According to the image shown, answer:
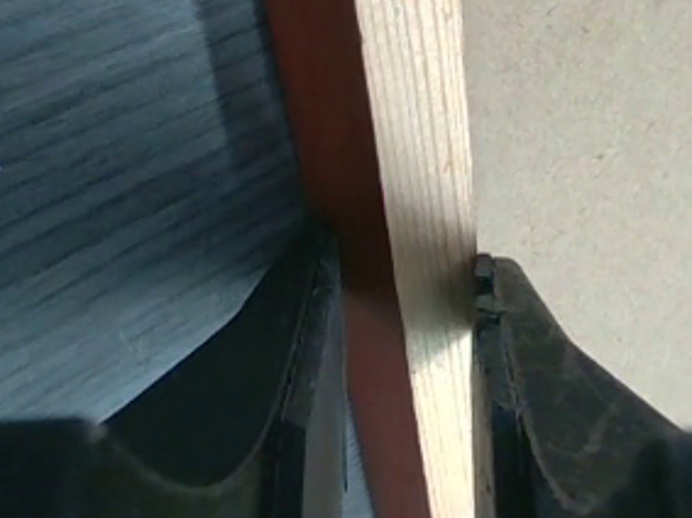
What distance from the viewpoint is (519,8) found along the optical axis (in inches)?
5.62

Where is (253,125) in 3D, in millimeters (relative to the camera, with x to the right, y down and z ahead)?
(-11, -17, 133)

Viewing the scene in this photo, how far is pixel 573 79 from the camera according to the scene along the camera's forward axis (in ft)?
0.525

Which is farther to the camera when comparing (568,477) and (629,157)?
(629,157)

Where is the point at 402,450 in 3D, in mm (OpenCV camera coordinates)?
(9, 30, 169)

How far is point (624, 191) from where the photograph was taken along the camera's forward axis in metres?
0.188

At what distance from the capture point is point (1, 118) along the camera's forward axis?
11.0 cm

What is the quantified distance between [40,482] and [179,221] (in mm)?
100

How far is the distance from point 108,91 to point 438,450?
82 mm

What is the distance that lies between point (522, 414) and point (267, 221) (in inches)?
2.59

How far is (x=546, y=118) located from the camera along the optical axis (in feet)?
0.525

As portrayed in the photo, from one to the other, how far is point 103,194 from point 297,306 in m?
0.027

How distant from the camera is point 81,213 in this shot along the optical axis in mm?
124

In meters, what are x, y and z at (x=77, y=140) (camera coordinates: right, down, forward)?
(-0.029, -0.013, 0.118)

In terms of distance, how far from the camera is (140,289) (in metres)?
0.136

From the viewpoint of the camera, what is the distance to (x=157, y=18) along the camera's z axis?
0.377 ft

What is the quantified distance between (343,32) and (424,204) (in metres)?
0.028

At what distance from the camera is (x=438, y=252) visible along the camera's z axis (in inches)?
5.63

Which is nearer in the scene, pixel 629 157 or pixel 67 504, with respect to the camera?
pixel 67 504
